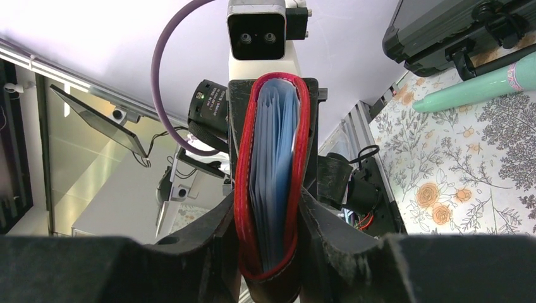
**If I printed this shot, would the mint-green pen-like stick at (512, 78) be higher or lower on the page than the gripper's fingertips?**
higher

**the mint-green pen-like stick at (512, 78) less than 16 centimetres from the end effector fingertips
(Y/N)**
N

